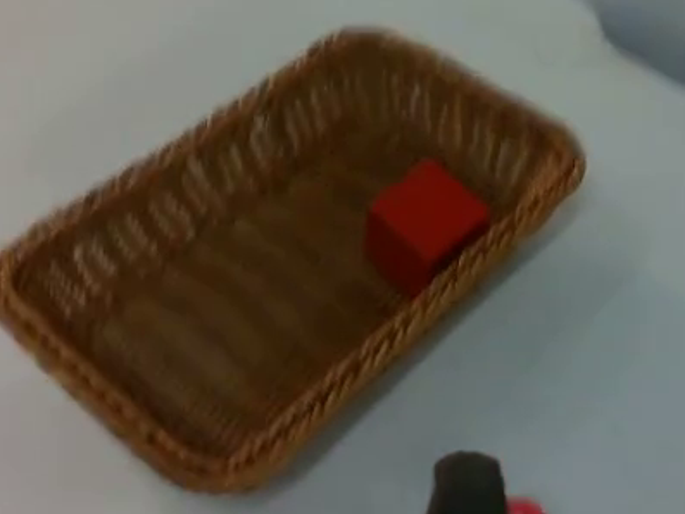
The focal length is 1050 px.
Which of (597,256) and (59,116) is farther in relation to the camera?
(59,116)

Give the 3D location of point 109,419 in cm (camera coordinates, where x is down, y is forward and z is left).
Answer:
(7.5, 49.5, 10.7)

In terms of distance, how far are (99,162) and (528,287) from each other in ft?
0.938

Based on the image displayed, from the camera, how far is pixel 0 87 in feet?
2.406

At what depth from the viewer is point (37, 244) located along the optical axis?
1.859ft

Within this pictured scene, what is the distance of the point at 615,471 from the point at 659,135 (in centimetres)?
25.9

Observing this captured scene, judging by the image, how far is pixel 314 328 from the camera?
59.0 centimetres

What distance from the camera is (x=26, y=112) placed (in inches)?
28.23

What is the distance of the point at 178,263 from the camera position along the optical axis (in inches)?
24.49

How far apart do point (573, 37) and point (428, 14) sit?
10.8 centimetres

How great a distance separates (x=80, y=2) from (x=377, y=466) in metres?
0.438

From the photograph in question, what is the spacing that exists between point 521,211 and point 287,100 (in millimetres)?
172

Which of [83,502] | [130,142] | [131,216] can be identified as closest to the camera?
[83,502]

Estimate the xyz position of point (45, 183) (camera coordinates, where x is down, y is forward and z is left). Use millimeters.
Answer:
(-46, 676, 186)

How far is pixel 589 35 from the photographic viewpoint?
76.5cm

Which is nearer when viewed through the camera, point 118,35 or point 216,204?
point 216,204

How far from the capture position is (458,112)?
647 mm

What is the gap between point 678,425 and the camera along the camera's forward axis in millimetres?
558

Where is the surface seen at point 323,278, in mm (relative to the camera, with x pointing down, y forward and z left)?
(13, 612, 11)

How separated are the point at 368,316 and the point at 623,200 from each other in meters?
0.191

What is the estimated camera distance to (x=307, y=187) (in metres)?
0.659

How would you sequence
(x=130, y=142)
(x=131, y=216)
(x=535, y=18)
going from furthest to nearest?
(x=535, y=18) → (x=130, y=142) → (x=131, y=216)

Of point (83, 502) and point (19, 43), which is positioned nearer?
point (83, 502)
